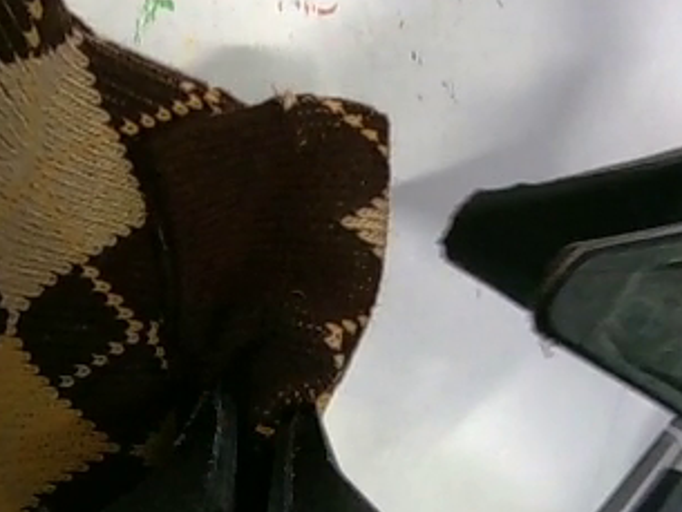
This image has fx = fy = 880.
How much distance separates the camera from the surface at (336, 157)?
(A) 9 centimeters
(B) 14 centimeters
(C) 5 centimeters
(D) 3 centimeters
(B)

Let me know the depth of the surface at (235, 92).
(A) 16 centimeters
(B) 9 centimeters
(A)

The surface at (477, 365) is how far from the camera?
(A) 13 centimeters
(B) 26 centimeters
(B)

Say whether the surface at (676, 48) sits closer to the lens than the surface at (466, 332) does.
(A) Yes
(B) No
(B)

farther from camera: the surface at (448, 95) or the surface at (92, 282)?
(A) the surface at (448, 95)
(B) the surface at (92, 282)
(A)

